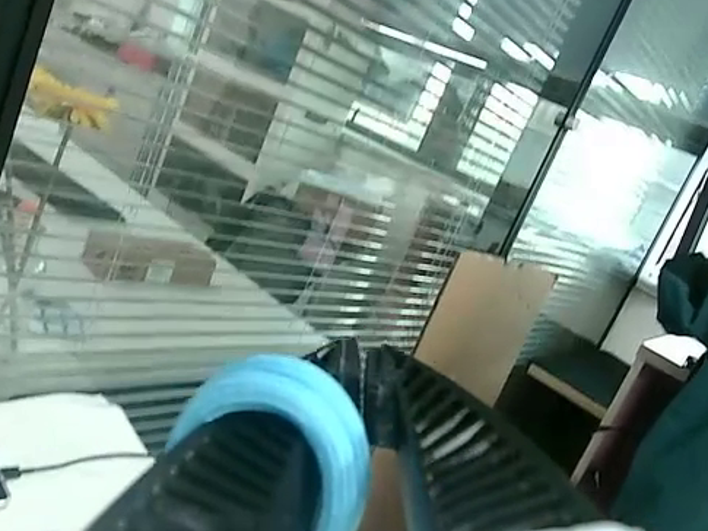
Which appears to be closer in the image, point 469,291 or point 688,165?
point 469,291

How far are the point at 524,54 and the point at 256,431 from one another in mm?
1119

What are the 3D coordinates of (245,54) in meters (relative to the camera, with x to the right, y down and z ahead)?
(-0.123, -0.241, 0.762)

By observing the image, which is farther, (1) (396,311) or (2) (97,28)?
(1) (396,311)

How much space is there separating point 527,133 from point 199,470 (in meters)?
1.21

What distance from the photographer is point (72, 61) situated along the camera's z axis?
2.125 feet

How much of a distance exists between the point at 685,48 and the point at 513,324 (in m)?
0.78

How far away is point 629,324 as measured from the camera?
2.06 metres

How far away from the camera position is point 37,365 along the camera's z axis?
76.8 centimetres

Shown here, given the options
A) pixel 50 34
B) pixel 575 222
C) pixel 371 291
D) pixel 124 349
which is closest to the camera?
pixel 50 34

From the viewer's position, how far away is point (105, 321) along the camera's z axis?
0.81 m

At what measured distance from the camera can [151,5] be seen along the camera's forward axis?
66.8 cm

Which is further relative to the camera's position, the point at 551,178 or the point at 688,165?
the point at 688,165

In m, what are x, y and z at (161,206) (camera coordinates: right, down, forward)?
(-0.223, -0.069, 0.785)

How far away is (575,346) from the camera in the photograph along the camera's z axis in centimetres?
188.2

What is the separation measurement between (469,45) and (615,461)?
78.2 cm

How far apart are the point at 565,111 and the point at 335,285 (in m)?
0.60

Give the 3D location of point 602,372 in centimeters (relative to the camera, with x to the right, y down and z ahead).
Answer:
(73.1, 31.7, 190.0)

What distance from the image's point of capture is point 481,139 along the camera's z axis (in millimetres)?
1131

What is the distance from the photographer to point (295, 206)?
0.92 metres

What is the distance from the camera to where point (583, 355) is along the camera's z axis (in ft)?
6.45

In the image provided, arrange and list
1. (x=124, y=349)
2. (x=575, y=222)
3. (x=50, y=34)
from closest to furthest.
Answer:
(x=50, y=34), (x=124, y=349), (x=575, y=222)

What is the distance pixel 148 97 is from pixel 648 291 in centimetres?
177.3
